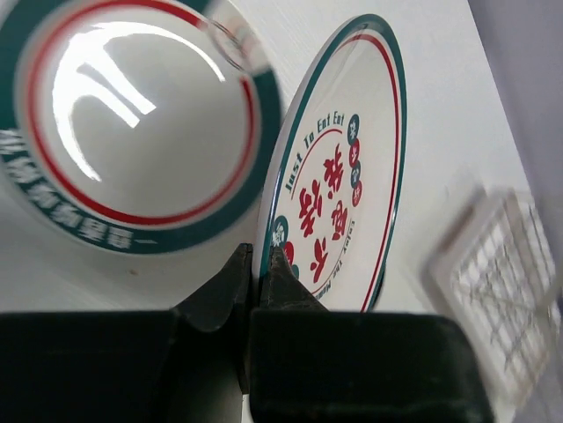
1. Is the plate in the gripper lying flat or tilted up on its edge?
It is tilted up on its edge.
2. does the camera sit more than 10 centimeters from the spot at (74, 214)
yes
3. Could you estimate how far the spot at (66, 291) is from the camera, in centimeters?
Around 25.1 centimeters.
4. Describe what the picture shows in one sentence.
A black gripper holds a white plate with a green and red rim and red printed characters, above a pale surface where a similar plate lies and a white rack-like object sits off to the right.
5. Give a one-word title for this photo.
Plates
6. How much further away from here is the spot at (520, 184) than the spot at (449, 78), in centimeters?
14.1 centimeters more distance.
